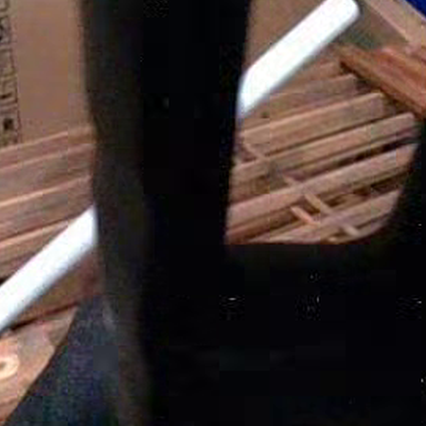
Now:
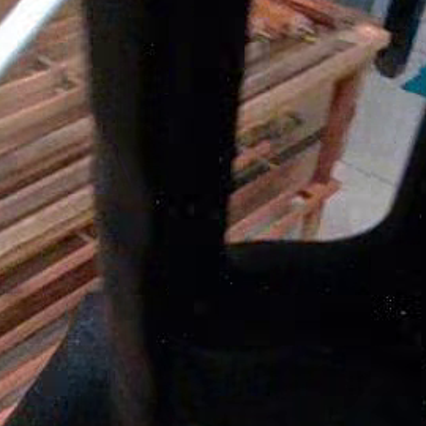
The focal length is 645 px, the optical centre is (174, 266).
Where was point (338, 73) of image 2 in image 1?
out of view
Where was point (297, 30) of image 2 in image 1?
out of view
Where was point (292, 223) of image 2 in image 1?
out of view
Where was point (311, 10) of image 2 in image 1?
out of view
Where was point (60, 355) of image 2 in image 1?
on the gripper
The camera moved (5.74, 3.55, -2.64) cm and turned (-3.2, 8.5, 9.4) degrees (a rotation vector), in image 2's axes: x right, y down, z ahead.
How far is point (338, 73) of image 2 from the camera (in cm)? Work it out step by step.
In image 1: out of view, so can't triangulate
Estimated depth ≈ 64.4 cm
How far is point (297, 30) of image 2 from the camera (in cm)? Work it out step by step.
In image 1: out of view, so can't triangulate
Estimated depth ≈ 65.0 cm
